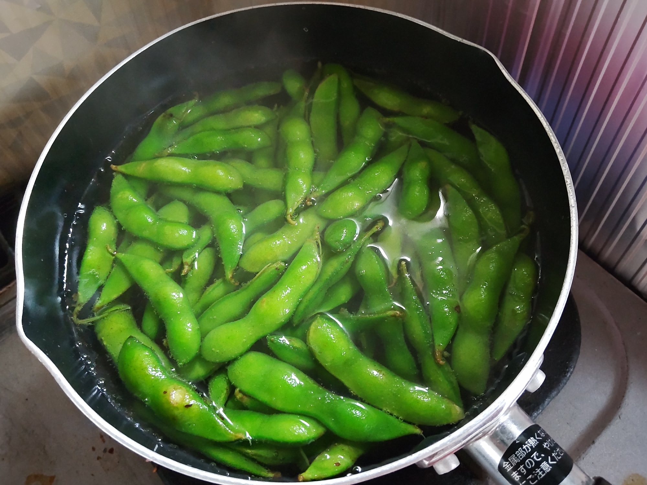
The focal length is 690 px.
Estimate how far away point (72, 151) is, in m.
0.278
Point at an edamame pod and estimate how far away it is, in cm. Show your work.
Position in the image: (312, 399)
Edges: (229, 364), (418, 433)
Apparent size = √((418 - 229)² + (433 - 364)²) = 201 px
Actual size ≈ 6.5 cm
Distance from the camera = focal length × actual size / apparent size = 690 × 6.5 / 201 = 22.3 cm
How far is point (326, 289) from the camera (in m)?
0.249
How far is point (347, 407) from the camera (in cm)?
21.9
